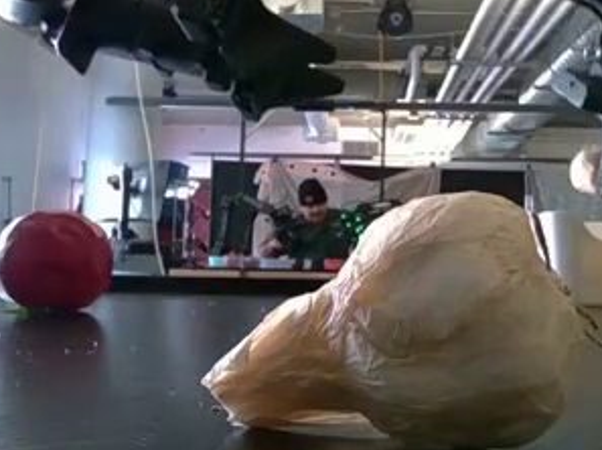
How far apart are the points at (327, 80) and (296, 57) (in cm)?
6.2
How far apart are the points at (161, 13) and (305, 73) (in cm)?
11.7
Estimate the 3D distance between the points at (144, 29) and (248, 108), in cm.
10.6
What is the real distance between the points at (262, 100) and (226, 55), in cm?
8.6
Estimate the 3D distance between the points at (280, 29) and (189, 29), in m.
0.07
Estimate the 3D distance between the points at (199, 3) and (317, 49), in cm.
9.0
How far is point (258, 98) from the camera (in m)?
0.54
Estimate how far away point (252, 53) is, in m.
0.46
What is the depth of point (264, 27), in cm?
47.1
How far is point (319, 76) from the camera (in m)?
0.53
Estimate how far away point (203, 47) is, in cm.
44.4
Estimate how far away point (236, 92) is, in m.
0.55
